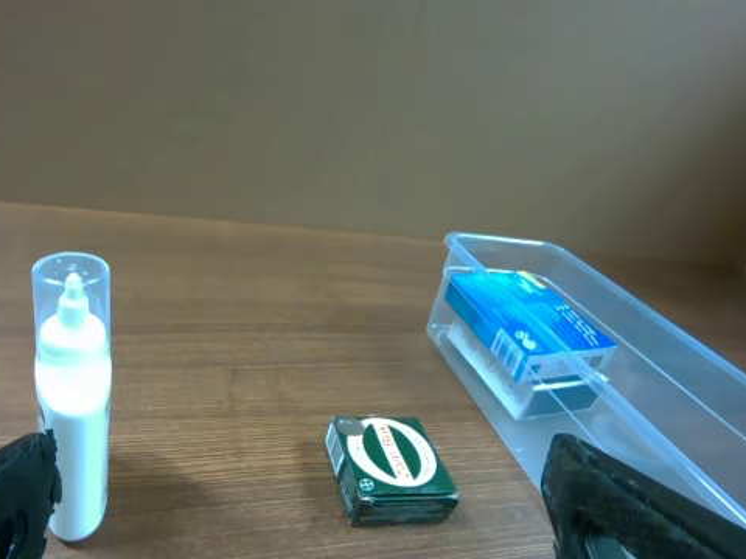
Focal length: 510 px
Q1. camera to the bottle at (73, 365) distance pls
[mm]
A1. 199 millimeters

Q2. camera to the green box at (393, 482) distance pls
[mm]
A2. 286 millimeters

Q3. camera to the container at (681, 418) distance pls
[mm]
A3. 367 millimeters

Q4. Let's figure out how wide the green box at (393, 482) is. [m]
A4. 0.066 meters

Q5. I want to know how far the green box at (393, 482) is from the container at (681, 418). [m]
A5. 0.241 meters

